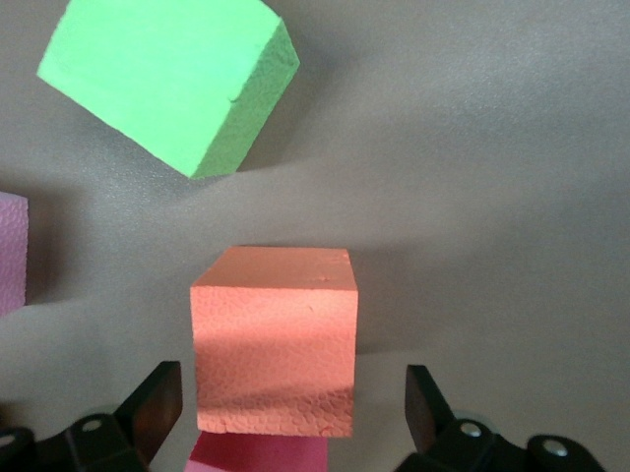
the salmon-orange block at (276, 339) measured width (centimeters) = 6
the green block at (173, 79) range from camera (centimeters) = 12
